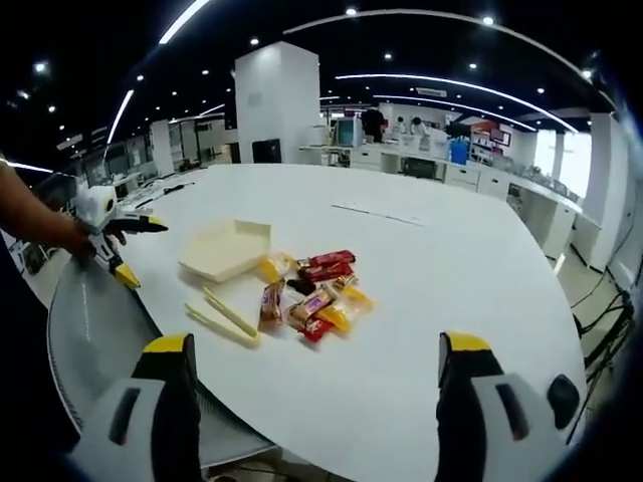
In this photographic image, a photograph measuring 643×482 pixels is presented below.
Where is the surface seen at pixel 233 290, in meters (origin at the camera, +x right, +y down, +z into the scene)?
(-0.146, 0.081, 0.342)

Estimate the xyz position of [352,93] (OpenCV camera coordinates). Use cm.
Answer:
(107.3, -471.0, 537.4)

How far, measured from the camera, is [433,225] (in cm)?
53.9

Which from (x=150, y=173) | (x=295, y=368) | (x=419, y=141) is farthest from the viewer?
(x=150, y=173)

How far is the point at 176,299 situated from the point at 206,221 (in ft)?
1.151

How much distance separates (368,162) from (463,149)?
3.871 feet

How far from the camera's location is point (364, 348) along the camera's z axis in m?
0.243

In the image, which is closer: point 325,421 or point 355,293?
point 325,421

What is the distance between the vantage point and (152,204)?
0.865m

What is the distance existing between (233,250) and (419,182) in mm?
938

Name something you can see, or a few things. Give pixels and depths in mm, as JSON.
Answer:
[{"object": "snacks", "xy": [317, 286], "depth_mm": 347}]

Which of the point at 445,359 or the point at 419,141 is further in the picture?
the point at 419,141

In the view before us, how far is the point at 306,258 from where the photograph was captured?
16.49 inches

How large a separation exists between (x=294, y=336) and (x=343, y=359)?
0.072 metres

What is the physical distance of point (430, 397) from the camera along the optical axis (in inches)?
6.70

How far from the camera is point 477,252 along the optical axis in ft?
1.353

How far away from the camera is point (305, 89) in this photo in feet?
9.260

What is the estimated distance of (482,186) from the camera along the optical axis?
1.718 metres
